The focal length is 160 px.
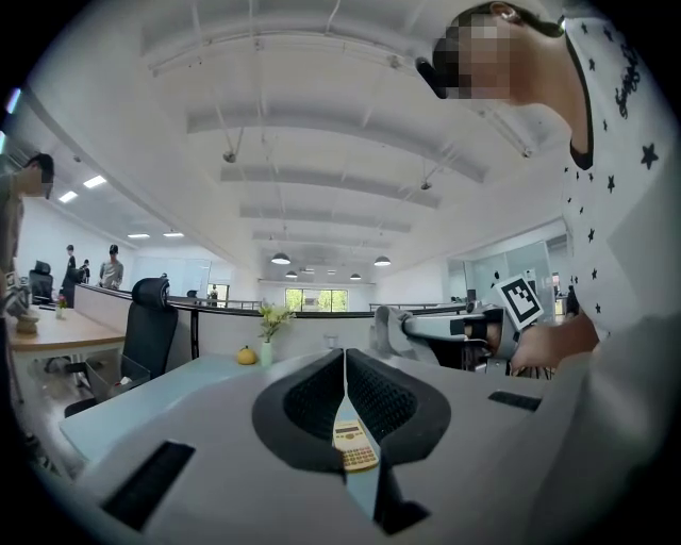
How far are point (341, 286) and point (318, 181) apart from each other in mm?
3549

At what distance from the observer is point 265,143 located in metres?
1.850

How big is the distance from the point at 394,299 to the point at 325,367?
18.854 feet

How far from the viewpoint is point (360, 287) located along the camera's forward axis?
5.688 metres

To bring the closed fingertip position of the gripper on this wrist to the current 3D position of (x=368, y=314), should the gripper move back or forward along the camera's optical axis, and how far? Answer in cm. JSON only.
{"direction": "forward", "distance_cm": 84.8}

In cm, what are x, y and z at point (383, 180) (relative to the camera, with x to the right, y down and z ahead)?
(98.5, -210.1, 333.2)

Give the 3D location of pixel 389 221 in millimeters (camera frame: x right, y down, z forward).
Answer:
(1597, -1616, 4954)

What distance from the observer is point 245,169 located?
281.8cm

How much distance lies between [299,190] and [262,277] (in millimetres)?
3709

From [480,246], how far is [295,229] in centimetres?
535.5

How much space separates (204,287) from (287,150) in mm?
4548

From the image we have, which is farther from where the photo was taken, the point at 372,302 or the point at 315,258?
the point at 315,258

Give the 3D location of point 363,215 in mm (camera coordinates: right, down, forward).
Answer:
(694, -1724, 4737)

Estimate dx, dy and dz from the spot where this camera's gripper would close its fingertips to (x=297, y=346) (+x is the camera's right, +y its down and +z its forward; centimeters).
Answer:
(-24.3, 35.4, 69.8)

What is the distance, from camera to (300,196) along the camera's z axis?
152.60 inches

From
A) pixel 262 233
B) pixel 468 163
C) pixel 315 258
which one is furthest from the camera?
pixel 315 258

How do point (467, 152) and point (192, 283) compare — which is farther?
point (192, 283)

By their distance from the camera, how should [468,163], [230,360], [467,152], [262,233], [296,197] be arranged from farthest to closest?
[262,233] > [296,197] > [468,163] > [467,152] > [230,360]

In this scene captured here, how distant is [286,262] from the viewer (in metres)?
4.278

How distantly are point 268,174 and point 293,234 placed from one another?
2709 mm

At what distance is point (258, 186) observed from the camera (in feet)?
11.021

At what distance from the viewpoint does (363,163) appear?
2.871 metres

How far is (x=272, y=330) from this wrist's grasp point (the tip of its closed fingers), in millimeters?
713

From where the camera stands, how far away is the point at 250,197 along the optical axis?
365.8 cm

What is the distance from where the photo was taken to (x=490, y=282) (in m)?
3.672

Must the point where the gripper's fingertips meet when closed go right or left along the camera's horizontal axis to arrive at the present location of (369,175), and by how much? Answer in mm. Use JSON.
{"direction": "right", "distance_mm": 634}
